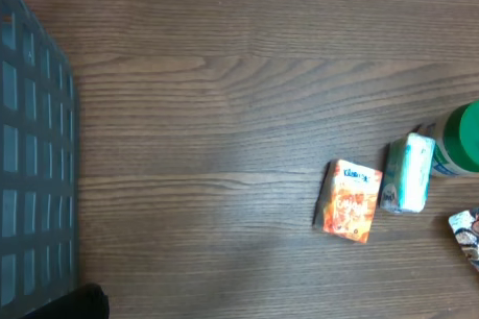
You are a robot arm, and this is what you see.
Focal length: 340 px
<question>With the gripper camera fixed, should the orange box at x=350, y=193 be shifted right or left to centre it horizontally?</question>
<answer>Left.</answer>
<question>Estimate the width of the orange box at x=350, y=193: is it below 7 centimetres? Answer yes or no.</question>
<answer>Yes.</answer>
